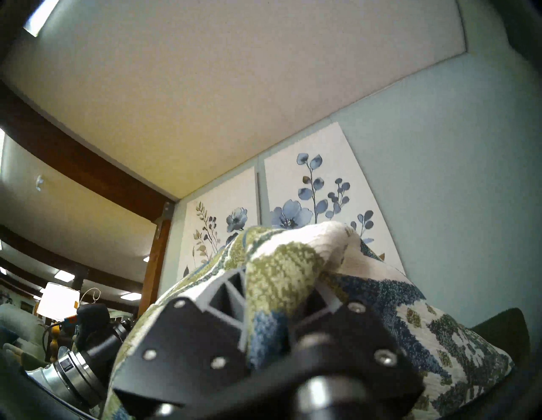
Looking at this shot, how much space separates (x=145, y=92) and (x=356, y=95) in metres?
1.49

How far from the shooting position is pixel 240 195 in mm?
1609

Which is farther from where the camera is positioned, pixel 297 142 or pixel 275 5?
pixel 297 142

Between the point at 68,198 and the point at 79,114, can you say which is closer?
the point at 79,114

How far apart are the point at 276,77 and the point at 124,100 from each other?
108.8cm

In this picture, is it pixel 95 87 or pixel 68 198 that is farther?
pixel 68 198

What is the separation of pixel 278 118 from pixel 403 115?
86.0 cm

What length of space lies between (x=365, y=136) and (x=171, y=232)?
1912 millimetres

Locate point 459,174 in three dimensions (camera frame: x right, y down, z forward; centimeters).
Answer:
(92.8, -16.5, 84.7)

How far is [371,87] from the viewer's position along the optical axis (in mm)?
1356

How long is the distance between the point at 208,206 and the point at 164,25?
1.33 metres

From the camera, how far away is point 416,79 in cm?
122.4

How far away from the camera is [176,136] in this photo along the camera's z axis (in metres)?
1.60

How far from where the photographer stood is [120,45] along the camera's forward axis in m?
1.00

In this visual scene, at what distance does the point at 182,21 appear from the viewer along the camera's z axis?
97.1cm

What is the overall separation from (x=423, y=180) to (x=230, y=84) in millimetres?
1297

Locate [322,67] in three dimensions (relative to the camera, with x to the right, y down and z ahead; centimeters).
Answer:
(36.2, -92.3, 125.2)

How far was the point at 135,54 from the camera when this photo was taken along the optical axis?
107.1cm

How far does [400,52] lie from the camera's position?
3.746 ft

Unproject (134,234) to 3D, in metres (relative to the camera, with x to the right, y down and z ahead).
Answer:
(-1.906, 0.382, 2.788)

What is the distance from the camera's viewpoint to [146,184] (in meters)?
2.00

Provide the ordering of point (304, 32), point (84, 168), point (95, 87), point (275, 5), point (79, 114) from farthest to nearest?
1. point (84, 168)
2. point (79, 114)
3. point (95, 87)
4. point (304, 32)
5. point (275, 5)

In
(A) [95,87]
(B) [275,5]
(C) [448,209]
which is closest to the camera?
(C) [448,209]
